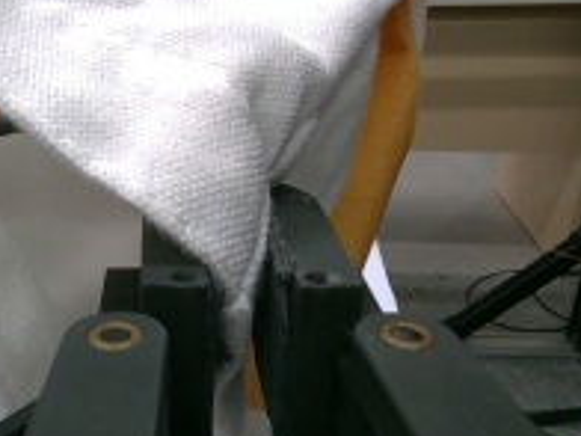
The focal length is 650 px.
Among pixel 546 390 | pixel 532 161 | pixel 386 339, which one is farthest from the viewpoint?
pixel 532 161

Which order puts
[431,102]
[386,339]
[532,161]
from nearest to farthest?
1. [386,339]
2. [431,102]
3. [532,161]

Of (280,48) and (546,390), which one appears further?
(546,390)

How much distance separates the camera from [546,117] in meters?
1.693

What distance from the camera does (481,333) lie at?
156.0 cm

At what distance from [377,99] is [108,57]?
6.5cm

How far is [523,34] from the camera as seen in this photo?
1.590 meters

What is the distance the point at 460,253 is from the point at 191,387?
6.294 feet

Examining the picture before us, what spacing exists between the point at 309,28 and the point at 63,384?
0.075 metres

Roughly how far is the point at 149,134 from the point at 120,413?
0.042 meters

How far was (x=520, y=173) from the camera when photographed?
210.1 centimetres

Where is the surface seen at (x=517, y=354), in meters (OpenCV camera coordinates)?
(0.486, 0.299, 1.503)

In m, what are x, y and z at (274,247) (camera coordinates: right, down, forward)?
(-0.003, 0.004, 0.090)

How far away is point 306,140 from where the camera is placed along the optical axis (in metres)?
0.114

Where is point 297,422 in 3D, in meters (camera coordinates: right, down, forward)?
(0.001, 0.025, 0.081)

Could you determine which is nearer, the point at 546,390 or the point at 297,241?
the point at 297,241

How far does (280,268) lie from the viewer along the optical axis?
0.276 feet

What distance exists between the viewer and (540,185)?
1952 millimetres

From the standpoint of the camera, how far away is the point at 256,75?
9.8 centimetres

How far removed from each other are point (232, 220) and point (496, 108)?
1.691 m

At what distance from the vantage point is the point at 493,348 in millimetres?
1514

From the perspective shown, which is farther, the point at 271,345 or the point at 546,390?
the point at 546,390

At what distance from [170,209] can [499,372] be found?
1474 mm
